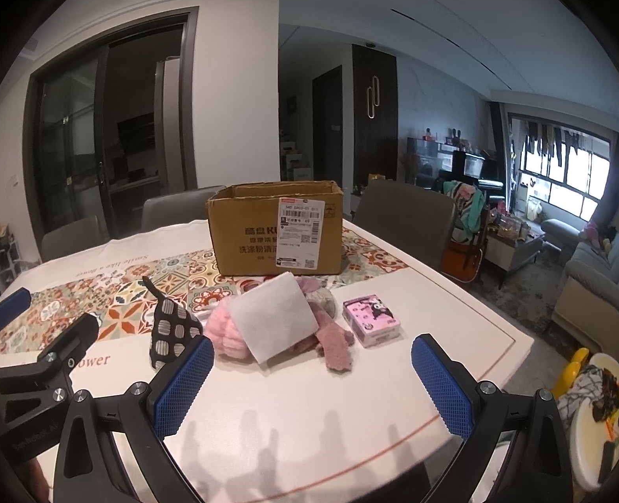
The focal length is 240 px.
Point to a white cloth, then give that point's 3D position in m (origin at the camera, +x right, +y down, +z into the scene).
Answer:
(275, 315), at (-0.036, 0.067, 0.247)

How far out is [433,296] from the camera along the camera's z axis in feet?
1.215

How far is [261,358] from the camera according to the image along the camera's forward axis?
0.790 ft

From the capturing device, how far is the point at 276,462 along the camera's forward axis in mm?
149

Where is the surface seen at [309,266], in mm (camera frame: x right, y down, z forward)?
(0, 26, 430)

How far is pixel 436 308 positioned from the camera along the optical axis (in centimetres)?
33.9

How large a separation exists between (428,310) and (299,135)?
13.417 feet

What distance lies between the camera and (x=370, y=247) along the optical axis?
1.804 feet

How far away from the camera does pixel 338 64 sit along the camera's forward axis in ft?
7.860

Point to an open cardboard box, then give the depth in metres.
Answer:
(275,228), 0.398 metres

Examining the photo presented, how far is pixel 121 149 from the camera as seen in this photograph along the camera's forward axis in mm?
2585

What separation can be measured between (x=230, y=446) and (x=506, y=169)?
510.9 centimetres

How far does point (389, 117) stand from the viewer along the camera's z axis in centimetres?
257.1

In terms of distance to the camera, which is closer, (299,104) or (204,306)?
(204,306)

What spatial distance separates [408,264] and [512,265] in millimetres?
1737

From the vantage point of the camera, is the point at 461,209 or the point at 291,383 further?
the point at 461,209

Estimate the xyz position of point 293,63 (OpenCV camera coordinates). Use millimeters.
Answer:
(-262, -2928, 2918)

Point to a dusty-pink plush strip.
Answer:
(336, 346)

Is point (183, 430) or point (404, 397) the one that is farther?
point (404, 397)

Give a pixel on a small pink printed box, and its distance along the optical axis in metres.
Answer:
(371, 321), 0.284 metres

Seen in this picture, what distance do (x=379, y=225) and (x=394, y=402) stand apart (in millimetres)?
555
